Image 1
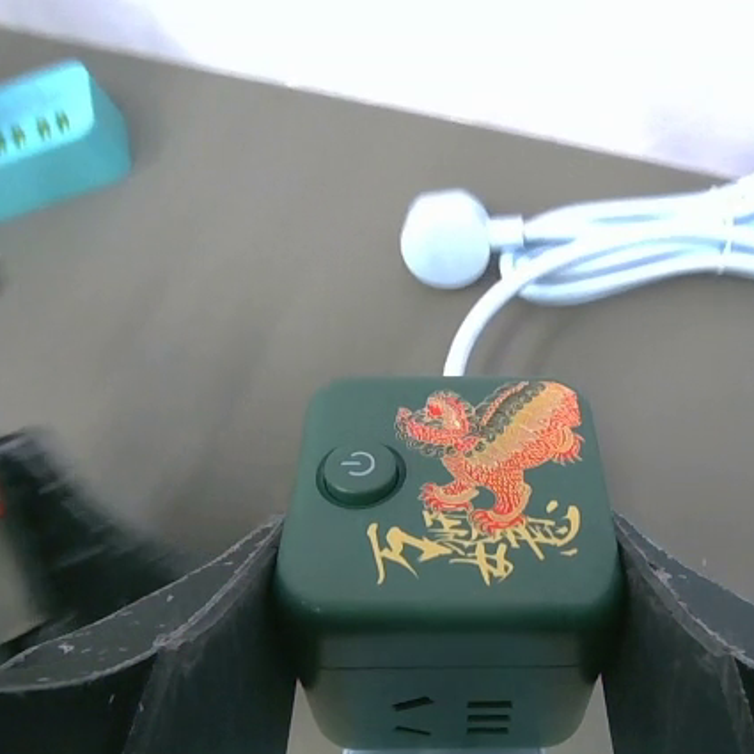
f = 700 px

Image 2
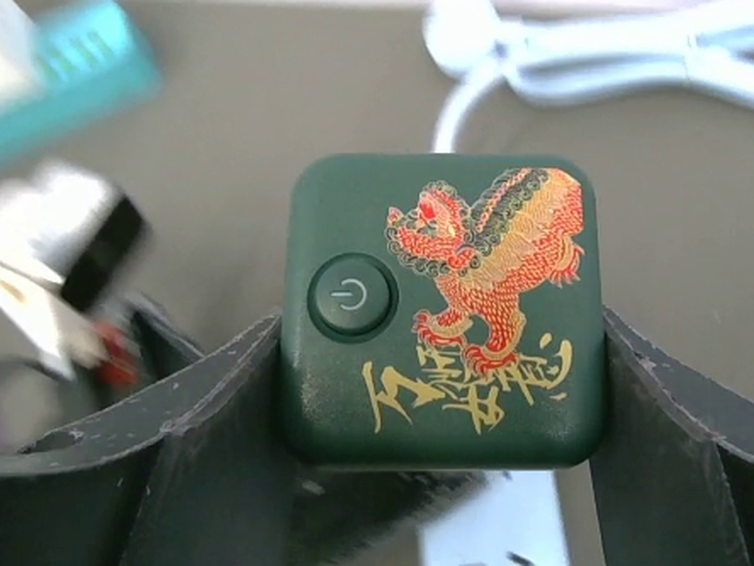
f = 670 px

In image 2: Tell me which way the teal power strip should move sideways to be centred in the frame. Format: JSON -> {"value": "right"}
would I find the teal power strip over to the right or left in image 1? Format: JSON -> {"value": "left"}
